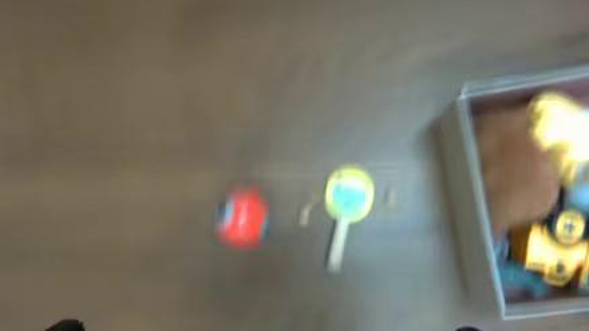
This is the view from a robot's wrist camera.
To shift a digital zoom from framing the red ball @ x=244, y=219 to framing the brown plush toy @ x=520, y=173, which horizontal direction must the view pan in the image, left or right? right
Which way should the wrist shift in the image, right or left, to go from hovering above the red ball @ x=244, y=219 to hovering above the brown plush toy @ x=520, y=173? right
